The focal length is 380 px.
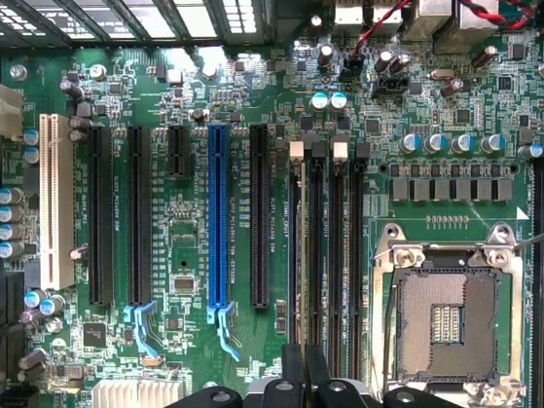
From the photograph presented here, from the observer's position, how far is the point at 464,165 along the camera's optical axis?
195 mm

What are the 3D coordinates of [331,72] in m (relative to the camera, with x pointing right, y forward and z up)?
(0.031, 0.197, 0.067)

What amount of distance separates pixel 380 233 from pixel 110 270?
0.141m

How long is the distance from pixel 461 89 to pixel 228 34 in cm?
12.0

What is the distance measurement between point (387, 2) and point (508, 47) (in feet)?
0.229

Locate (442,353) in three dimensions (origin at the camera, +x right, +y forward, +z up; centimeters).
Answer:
(8.7, 19.4, -7.7)

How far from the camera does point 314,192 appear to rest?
19.6 cm

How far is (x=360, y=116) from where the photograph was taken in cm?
19.7

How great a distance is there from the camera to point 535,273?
0.635 feet

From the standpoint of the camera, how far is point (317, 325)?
7.67 inches

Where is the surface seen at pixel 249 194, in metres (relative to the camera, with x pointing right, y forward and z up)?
(-0.011, 0.198, 0.005)

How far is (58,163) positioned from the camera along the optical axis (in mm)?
185

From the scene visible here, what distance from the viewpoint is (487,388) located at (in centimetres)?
19.2

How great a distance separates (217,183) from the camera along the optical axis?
0.629 ft

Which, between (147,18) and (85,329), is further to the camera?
(85,329)

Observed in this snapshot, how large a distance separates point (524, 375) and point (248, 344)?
143 mm

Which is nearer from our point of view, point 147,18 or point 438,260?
point 147,18

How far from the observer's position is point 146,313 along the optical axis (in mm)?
191

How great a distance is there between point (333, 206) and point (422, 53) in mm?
91

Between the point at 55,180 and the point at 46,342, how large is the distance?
0.286ft
